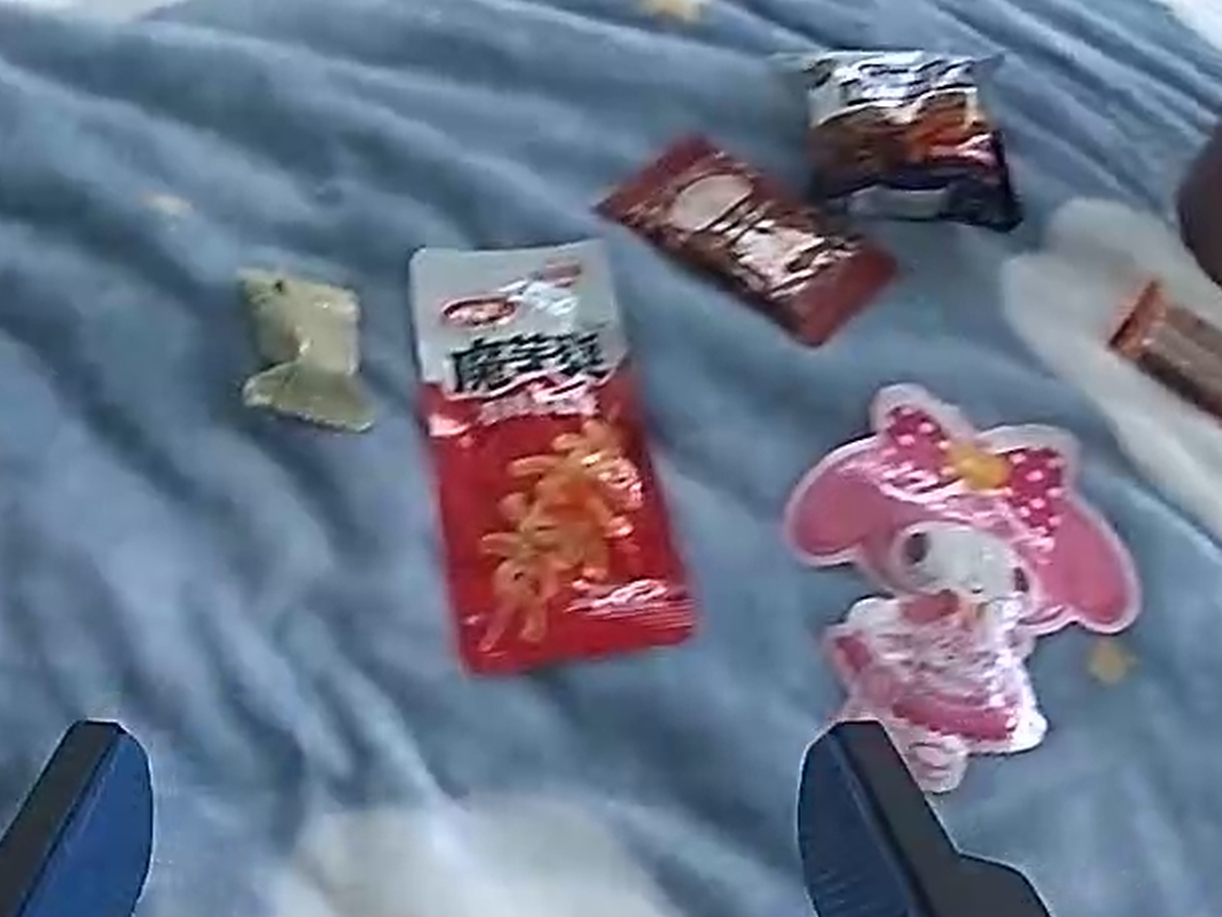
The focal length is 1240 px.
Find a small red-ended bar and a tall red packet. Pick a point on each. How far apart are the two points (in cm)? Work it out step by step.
Small red-ended bar: pixel (1192, 356), depth ≈ 36.4 cm
Tall red packet: pixel (551, 457), depth ≈ 34.7 cm
Offset in the image plane ≈ 22.3 cm
Depth offset = 36.4 − 34.7 = 1.7 cm
Total distance = √(offset in the image plane² + depth offset²) = √(22.3² + 1.7²) = 22.4 cm
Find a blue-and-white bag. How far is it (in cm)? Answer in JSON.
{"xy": [905, 129], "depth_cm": 38.8}
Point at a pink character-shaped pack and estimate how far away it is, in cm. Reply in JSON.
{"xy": [939, 570], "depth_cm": 31.9}
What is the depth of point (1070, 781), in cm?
28.7
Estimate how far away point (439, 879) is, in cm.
27.8
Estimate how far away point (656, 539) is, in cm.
33.4
